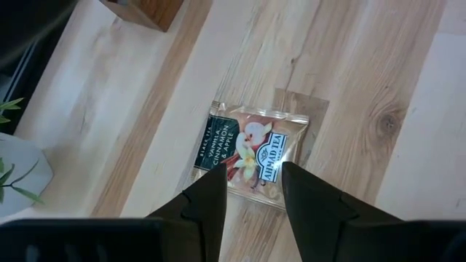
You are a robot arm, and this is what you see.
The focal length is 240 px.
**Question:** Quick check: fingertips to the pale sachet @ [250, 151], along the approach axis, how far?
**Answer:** 5.5 cm

